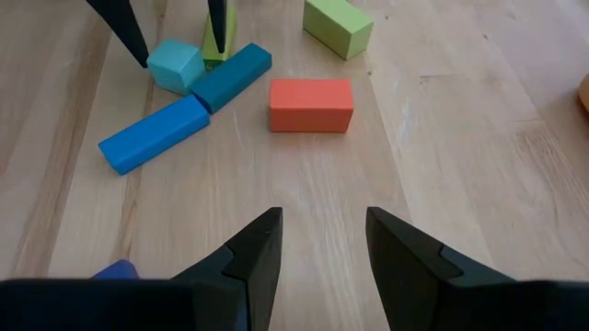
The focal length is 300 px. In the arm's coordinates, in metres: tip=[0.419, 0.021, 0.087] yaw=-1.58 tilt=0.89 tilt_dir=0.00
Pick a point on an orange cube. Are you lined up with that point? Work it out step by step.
Orange cube: at (311, 102)
Going straight down, the gripper lands at: (314, 271)
Error right in the picture ≈ 0.000 m
Error up in the picture ≈ 0.109 m
Picture right, in the arm's axes = (cos(yaw), sin(yaw)) = (cos(-1.58), sin(-1.58)) = (-0.009, -1.000)
Picture up, in the arm's axes = (-sin(yaw), cos(yaw)) = (1.000, -0.009)
Move = error right · picture right + error up · picture up = 0.000 · (-0.009, -1.000) + 0.109 · (1.000, -0.009) = (0.109, -0.001) m
New position = tip + move = (0.419, 0.021) + (0.109, -0.001) = (0.528, 0.020) m
Length of the move = √(0.109² + (-0.001)²) = 0.109 m
Lined up (within 0.02 m)? 0.109 ≥ 0.02, so no
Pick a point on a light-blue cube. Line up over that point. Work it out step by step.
Light-blue cube: at (175, 61)
Going straight down, the gripper lands at: (314, 271)
Error right in the picture ≈ -0.102 m
Error up in the picture ≈ 0.145 m
Picture right, in the arm's axes = (cos(yaw), sin(yaw)) = (cos(-1.58), sin(-1.58)) = (-0.009, -1.000)
Picture up, in the arm's axes = (-sin(yaw), cos(yaw)) = (1.000, -0.009)
Move = error right · picture right + error up · picture up = -0.102 · (-0.009, -1.000) + 0.145 · (1.000, -0.009) = (0.146, 0.101) m
New position = tip + move = (0.419, 0.021) + (0.146, 0.101) = (0.565, 0.122) m
Length of the move = √(0.146² + 0.101²) = 0.178 m
Lined up to begin with (within 0.02 m)? 0.178 ≥ 0.02, so no
